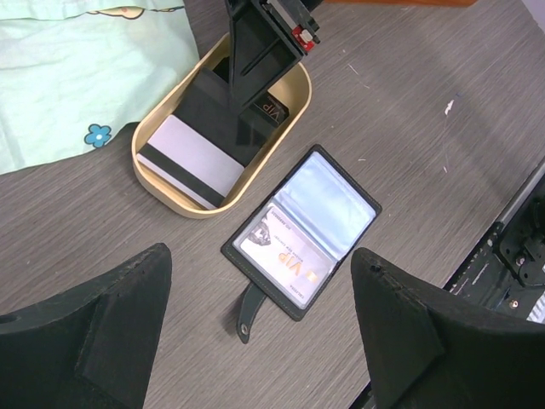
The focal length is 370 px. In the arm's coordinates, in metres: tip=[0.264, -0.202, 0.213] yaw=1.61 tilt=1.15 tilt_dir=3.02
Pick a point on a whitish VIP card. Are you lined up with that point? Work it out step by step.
Whitish VIP card: at (288, 256)
Spot straight below the gripper: (189, 278)
Offset right in the picture ≈ 0.094 m
Offset up in the picture ≈ 0.023 m
Picture right, in the arm's axes = (cos(yaw), sin(yaw)) = (cos(1.61), sin(1.61)) = (-0.039, 0.999)
Picture up, in the arm's axes = (-sin(yaw), cos(yaw)) = (-0.999, -0.039)
Move = offset right × picture right + offset up × picture up = 0.094 × (-0.039, 0.999) + 0.023 × (-0.999, -0.039) = (-0.027, 0.093) m
Goal = tip + move = (0.264, -0.202) + (-0.027, 0.093) = (0.237, -0.109) m
Length of the move = √((-0.027)² + 0.093²) = 0.097 m
Lined up (within 0.02 m)? 0.097 ≥ 0.02, so no
